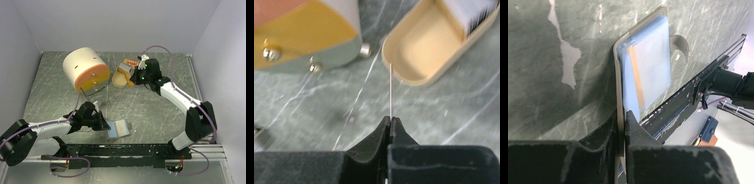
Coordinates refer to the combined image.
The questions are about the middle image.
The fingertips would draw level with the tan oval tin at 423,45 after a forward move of 7.2 inches.
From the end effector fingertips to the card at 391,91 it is 6.9 inches.
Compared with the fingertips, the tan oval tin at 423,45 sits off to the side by 1.8 inches right.
